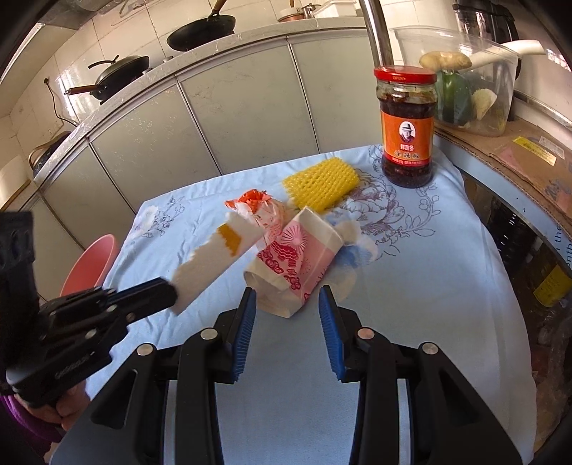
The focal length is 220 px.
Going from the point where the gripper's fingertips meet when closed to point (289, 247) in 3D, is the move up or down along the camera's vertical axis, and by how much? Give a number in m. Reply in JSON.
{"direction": "up", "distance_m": 0.027}

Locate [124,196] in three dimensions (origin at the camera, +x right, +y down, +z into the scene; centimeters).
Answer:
(-63.3, -15.7, 68.5)

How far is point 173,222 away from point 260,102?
0.57 m

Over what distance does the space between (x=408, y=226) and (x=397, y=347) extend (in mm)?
154

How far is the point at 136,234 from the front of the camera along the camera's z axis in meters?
0.31

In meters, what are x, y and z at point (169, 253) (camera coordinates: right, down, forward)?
(-0.155, 0.023, 0.262)

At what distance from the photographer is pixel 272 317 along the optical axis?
17.2cm

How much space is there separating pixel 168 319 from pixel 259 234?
0.439ft

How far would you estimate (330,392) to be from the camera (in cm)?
11.9

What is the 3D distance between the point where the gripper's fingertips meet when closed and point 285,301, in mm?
36

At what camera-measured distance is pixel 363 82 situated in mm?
699

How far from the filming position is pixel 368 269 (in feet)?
0.58

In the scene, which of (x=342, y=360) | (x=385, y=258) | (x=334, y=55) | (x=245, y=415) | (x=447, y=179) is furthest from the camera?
(x=334, y=55)

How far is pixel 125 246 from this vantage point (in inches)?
11.89

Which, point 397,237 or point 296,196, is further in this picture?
point 296,196

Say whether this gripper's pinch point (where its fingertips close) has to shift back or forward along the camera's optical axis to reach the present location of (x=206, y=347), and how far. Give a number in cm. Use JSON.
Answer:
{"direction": "back", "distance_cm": 6.0}

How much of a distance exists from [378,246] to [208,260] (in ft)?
0.48

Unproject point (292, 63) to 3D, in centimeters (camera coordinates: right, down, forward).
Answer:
(2.0, -59.8, 59.5)

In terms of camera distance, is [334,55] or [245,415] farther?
[334,55]

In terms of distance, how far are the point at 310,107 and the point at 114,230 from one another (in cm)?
95.7

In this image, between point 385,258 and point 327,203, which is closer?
point 385,258

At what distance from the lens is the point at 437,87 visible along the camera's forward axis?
0.21 m

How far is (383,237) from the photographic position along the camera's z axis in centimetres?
19.5

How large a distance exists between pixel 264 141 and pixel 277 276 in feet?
2.34

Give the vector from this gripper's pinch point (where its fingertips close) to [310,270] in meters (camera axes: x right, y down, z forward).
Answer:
(0.018, -0.009, 0.045)

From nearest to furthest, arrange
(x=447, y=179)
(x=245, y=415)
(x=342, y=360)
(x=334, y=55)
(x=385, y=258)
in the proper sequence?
1. (x=342, y=360)
2. (x=245, y=415)
3. (x=385, y=258)
4. (x=447, y=179)
5. (x=334, y=55)

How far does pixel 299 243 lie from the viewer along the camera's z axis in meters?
0.18
